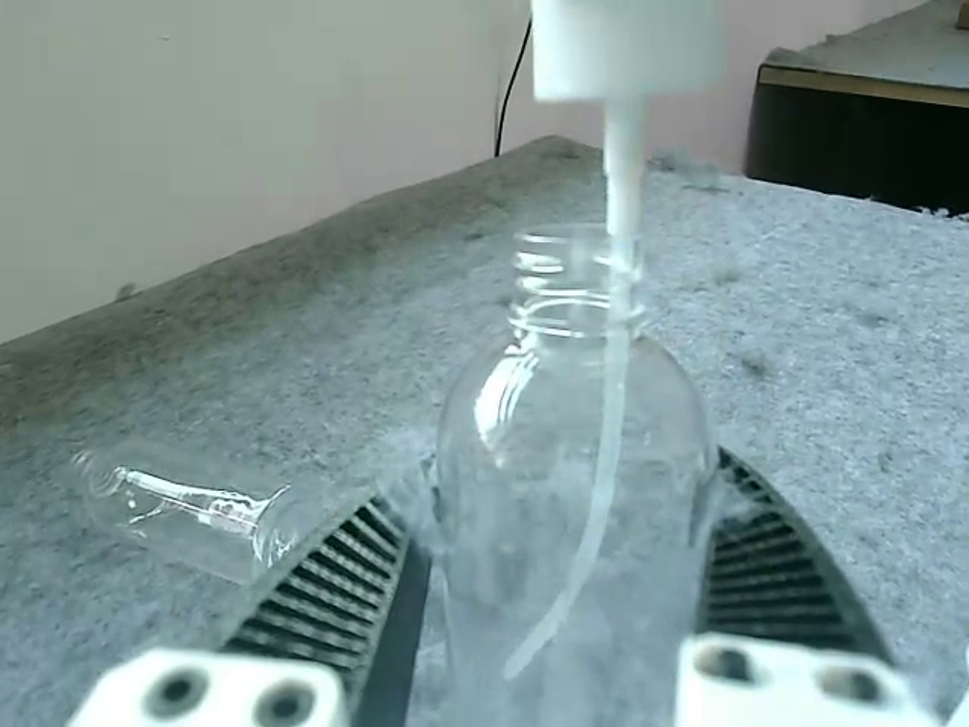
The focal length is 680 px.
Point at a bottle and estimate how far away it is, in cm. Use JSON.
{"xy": [573, 571], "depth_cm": 11.9}
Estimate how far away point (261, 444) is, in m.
0.334
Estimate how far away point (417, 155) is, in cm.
59.3
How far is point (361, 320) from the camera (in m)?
0.429
